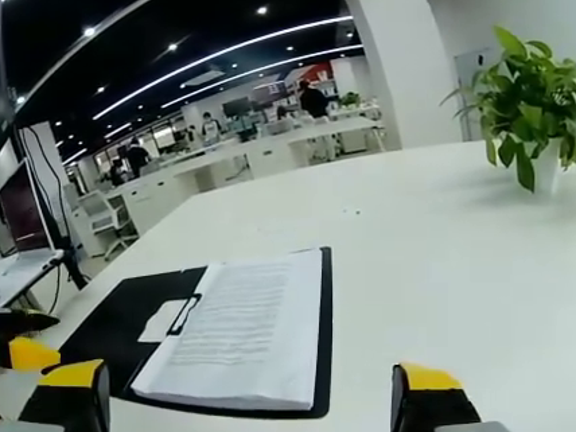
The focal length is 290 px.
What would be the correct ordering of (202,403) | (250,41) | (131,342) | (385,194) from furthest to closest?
(250,41)
(385,194)
(131,342)
(202,403)

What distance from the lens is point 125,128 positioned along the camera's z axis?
5.175 meters

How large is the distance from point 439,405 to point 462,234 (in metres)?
0.405

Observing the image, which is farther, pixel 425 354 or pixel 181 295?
pixel 181 295

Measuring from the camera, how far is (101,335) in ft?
1.271

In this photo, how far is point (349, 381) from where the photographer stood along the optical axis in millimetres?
239

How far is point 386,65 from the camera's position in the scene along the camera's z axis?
2.367 m

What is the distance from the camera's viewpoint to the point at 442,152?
933 mm

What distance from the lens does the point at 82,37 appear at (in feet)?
6.960

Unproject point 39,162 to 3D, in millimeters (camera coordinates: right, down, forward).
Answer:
(-3746, -977, 3094)

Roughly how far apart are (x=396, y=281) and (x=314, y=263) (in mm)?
141

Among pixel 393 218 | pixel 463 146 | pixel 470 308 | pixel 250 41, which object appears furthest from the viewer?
pixel 250 41

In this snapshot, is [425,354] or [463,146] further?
[463,146]

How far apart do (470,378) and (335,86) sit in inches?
272.22

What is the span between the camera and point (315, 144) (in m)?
4.690

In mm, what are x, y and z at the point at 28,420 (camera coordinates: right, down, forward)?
(-98, 78, 52)

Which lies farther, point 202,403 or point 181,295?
point 181,295

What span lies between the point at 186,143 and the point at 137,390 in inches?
236.42

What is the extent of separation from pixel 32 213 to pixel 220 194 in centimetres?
73.6

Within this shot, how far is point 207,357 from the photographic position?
0.292 metres

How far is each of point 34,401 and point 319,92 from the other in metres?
4.832

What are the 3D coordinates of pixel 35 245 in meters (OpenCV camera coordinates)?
(-0.644, 0.059, 0.517)

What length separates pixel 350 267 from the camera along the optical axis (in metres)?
0.429
